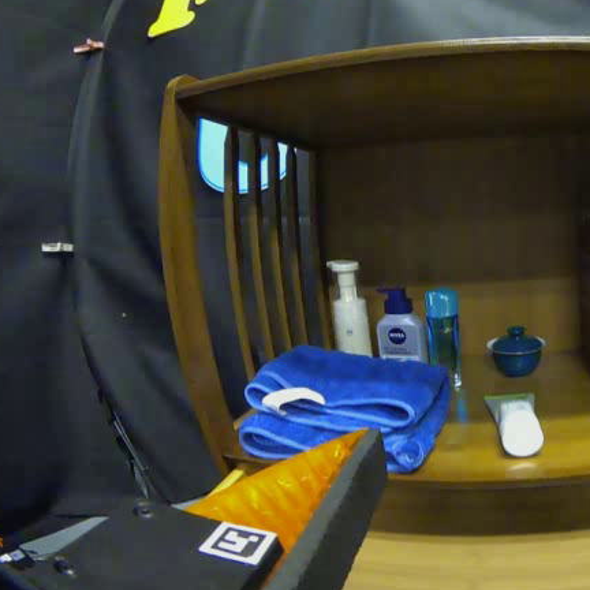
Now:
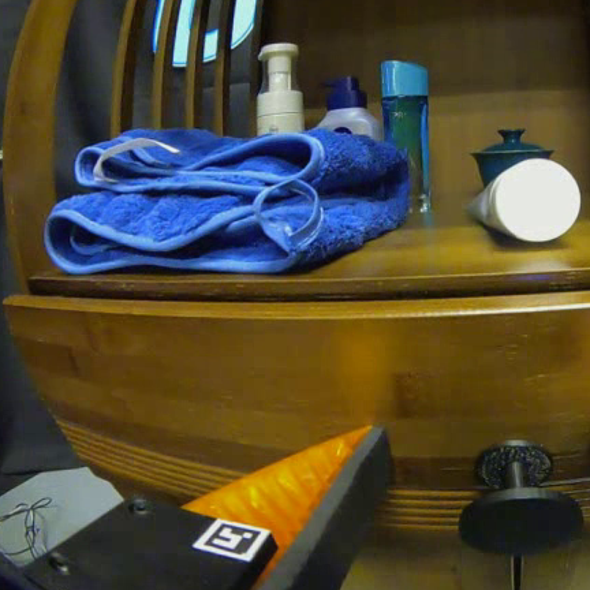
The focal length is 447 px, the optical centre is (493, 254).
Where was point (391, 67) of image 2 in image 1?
[433, 296]
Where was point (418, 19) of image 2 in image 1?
[445, 215]
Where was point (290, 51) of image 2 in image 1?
[354, 269]
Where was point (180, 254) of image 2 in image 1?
hidden
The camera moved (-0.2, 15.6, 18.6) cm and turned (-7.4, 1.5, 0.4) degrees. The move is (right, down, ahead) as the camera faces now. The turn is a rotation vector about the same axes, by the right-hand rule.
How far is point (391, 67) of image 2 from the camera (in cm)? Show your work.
Match in image 1: (433, 296)
Lens distortion: too large to triangulate
Depth ≈ 31.8 cm
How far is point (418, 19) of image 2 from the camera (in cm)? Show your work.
Match in image 1: (445, 215)
Lens distortion: too large to triangulate
Depth ≈ 42.8 cm
